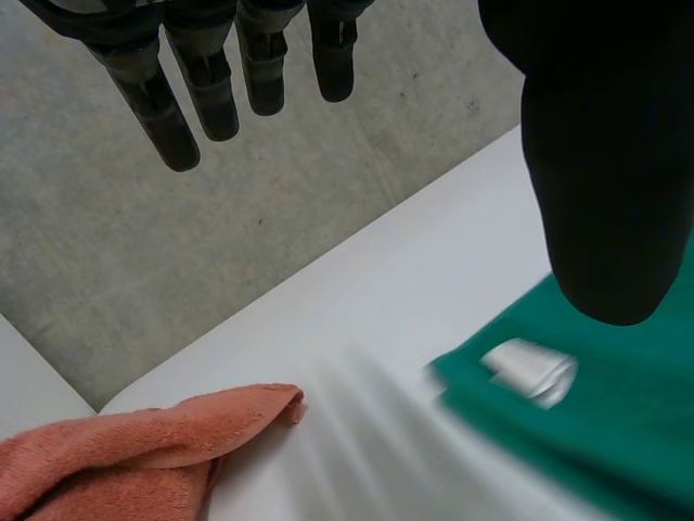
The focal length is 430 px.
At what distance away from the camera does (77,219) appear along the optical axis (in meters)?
0.58

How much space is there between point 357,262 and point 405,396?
30.3 cm

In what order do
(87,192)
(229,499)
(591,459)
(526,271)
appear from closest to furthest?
(591,459) → (229,499) → (526,271) → (87,192)

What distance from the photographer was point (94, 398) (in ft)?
2.06

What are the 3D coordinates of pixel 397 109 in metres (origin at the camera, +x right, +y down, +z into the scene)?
(0.081, -0.256, 0.701)

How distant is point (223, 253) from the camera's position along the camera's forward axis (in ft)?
2.14

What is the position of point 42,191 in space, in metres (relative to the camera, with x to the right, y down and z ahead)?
(-0.408, -0.097, 0.564)

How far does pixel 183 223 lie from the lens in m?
0.63

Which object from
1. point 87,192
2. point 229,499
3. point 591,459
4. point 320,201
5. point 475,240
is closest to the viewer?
point 591,459

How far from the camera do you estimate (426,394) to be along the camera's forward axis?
279 mm

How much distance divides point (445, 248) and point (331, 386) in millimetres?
204

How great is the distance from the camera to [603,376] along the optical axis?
22.1cm

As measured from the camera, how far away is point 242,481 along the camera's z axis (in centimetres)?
29.4

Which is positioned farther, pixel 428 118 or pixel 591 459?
pixel 428 118

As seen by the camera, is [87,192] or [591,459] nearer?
[591,459]

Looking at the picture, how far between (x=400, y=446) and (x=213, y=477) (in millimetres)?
144

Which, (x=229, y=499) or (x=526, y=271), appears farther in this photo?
(x=526, y=271)

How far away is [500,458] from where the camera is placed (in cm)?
21.3

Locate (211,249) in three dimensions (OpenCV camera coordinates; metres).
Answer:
(-0.207, -0.023, 0.647)

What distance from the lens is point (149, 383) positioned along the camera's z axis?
0.60 meters

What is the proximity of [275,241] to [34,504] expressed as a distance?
1.569 feet

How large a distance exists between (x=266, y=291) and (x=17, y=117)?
0.40 meters

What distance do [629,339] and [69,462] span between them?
319mm
